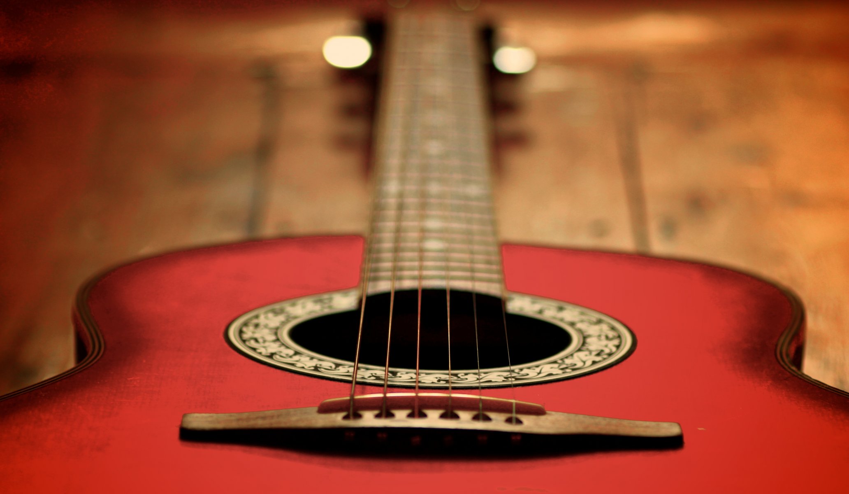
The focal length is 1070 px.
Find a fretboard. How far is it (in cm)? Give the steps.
Position in the image: (433, 162)
Endpoints: (430, 15), (433, 287)
Span in the image = √((433 - 430)² + (287 - 15)²) = 272 px
Physical span ≈ 12.6 cm
Distance from the camera = focal length · physical span / span in the image = 1070 · 12.6 / 272 = 49.6 cm
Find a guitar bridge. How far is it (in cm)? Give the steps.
Position in the image: (428, 427)
Endpoints: (183, 423), (679, 430)
Span in the image = √((679 - 183)² + (430 - 423)²) = 496 px
Physical span ≈ 14.8 cm
Distance from the camera = focal length · physical span / span in the image = 1070 · 14.8 / 496 = 31.9 cm
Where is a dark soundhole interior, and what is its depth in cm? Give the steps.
Position in the image: (432, 333)
Endpoints: (292, 331), (569, 336)
Span in the image = √((569 - 292)² + (336 - 331)²) = 277 px
Physical span ≈ 11.0 cm
Distance from the camera = focal length · physical span / span in the image = 1070 · 11.0 / 277 = 42.5 cm
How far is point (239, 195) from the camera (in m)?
0.59
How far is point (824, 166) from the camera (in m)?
0.59
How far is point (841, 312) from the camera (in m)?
0.51
